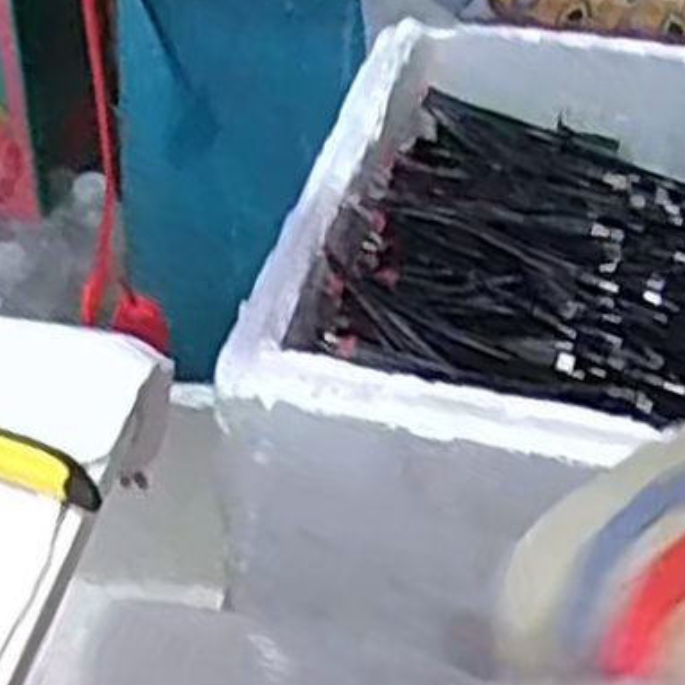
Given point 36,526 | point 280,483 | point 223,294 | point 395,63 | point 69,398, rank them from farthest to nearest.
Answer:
1. point 223,294
2. point 395,63
3. point 280,483
4. point 69,398
5. point 36,526

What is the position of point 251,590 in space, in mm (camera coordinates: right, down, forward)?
(-43, 117, 663)

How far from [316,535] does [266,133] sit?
34.0cm

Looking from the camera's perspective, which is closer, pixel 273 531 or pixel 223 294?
pixel 273 531

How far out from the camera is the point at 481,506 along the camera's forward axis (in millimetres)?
598

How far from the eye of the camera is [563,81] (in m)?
0.808

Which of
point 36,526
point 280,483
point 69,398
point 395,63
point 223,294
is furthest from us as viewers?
point 223,294

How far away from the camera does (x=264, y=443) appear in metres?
0.605

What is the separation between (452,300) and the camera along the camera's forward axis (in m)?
0.658

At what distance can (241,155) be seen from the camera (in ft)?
2.966

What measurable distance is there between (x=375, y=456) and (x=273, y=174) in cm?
36.0

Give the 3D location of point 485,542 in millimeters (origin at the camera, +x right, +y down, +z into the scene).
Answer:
(61, 86, 613)

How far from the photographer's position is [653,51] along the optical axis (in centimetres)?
79.4

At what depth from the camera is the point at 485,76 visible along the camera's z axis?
2.669 feet

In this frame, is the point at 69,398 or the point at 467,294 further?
the point at 467,294

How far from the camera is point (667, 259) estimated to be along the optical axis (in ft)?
2.269

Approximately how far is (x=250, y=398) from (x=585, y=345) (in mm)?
153

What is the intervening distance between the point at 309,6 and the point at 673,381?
1.065 feet

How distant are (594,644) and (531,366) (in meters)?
0.389

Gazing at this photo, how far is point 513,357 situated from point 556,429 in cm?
6.2

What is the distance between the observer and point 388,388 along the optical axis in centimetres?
58.3

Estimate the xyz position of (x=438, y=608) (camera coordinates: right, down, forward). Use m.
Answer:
(0.043, 0.121, 0.646)

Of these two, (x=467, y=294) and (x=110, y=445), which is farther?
(x=467, y=294)
